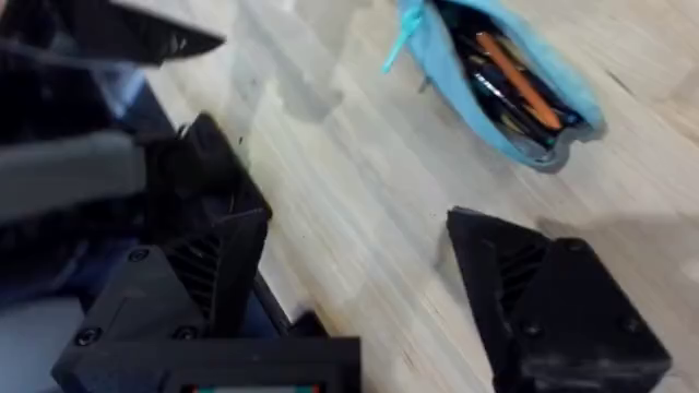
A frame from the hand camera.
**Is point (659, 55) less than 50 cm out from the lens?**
yes

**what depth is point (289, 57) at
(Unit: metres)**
0.532 m

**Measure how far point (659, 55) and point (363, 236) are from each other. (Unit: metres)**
0.330 m

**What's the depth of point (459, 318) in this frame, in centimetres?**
41.7 cm

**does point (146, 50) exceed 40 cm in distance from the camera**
no

